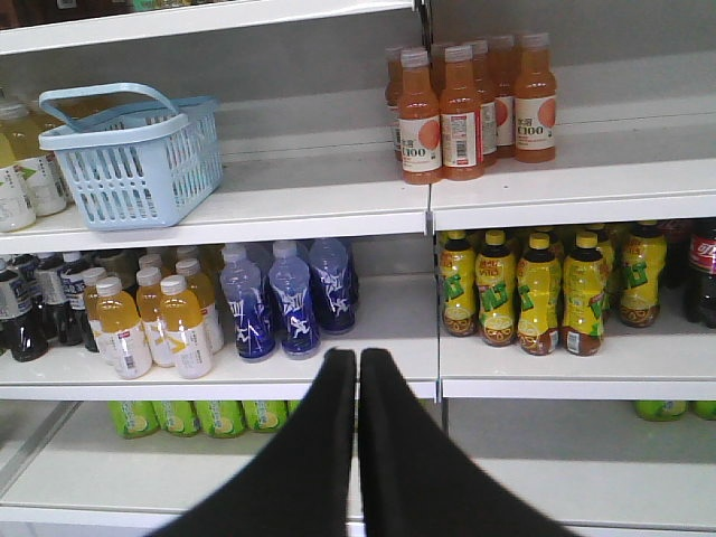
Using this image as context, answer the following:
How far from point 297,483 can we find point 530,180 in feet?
2.669

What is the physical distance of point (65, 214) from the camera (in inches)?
37.74

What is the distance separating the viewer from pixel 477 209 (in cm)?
76.2

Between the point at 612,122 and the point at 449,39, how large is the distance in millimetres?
332

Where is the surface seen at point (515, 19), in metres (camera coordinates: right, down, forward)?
(0.280, -0.408, 0.970)

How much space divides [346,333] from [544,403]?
1.515 feet

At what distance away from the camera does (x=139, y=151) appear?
30.05 inches

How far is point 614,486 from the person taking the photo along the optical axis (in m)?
0.966

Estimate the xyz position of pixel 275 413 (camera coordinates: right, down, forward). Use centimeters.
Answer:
(-16.8, 34.1, 117.4)

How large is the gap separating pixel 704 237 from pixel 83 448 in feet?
4.225

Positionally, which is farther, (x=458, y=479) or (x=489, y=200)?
(x=489, y=200)

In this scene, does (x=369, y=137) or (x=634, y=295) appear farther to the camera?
(x=369, y=137)

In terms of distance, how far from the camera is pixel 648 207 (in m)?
0.718

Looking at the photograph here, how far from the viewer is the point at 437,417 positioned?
1.179 metres

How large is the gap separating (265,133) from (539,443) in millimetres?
816

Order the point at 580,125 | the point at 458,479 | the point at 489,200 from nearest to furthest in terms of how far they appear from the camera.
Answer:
the point at 458,479 → the point at 489,200 → the point at 580,125

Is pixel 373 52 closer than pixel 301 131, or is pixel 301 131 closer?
pixel 373 52

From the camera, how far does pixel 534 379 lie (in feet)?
2.845

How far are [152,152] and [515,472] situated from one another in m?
0.828

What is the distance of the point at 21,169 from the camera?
2.976 feet

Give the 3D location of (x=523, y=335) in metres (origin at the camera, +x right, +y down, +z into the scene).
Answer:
(0.276, 0.136, 0.911)

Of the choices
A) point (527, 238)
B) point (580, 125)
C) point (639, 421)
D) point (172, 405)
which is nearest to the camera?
point (527, 238)

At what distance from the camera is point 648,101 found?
0.983 metres
